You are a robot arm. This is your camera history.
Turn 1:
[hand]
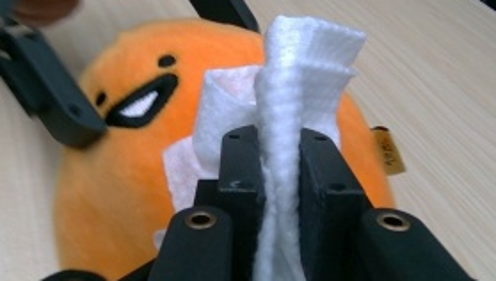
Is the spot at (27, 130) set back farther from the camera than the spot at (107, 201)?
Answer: yes
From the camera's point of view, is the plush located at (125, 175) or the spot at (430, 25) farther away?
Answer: spot at (430, 25)
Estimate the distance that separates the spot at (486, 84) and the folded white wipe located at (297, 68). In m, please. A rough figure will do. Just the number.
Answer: 0.34
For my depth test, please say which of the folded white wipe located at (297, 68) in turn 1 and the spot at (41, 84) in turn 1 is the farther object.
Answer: spot at (41, 84) in turn 1
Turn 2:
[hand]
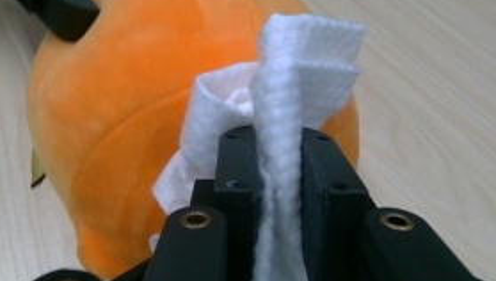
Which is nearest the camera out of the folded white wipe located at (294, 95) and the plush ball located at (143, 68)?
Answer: folded white wipe
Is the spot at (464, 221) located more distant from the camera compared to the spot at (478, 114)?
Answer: no
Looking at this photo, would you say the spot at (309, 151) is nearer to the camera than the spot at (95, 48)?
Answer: yes
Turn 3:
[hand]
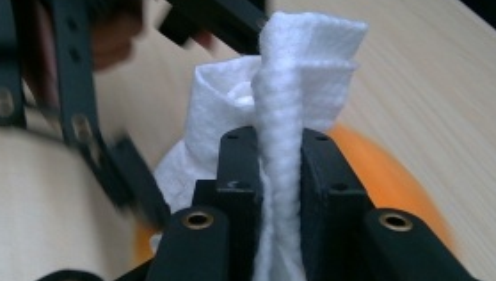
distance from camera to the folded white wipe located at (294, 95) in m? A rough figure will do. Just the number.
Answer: 0.09
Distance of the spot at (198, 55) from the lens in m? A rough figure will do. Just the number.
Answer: 0.33
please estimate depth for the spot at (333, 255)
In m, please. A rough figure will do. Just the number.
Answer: 0.07
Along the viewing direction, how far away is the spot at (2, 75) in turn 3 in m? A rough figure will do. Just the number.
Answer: 0.11
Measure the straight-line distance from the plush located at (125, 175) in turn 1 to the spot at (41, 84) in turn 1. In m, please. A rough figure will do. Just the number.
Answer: 0.04
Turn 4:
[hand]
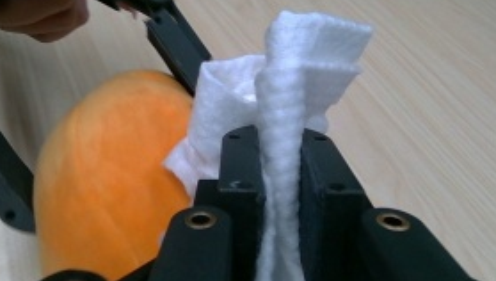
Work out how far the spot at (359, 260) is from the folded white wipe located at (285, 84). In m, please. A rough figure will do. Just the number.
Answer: 0.04
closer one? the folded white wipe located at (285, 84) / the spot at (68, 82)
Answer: folded white wipe located at (285, 84)
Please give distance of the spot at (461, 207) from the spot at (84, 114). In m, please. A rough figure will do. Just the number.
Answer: 0.24
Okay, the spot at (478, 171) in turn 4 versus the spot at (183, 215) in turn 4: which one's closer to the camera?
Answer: spot at (183, 215) in turn 4
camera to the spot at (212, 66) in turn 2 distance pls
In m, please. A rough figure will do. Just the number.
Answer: 0.10
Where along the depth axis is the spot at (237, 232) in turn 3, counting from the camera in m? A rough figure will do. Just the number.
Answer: 0.07
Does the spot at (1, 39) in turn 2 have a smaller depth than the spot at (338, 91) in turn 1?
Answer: no
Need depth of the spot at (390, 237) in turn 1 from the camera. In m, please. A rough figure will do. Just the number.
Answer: 0.07
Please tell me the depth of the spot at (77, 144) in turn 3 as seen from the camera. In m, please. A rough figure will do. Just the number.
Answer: 0.12
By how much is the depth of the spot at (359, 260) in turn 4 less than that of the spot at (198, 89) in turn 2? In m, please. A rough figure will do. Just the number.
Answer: 0.02
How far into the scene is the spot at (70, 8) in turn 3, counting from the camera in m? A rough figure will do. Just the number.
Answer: 0.12
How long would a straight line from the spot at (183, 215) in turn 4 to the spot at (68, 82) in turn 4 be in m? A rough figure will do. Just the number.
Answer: 0.22
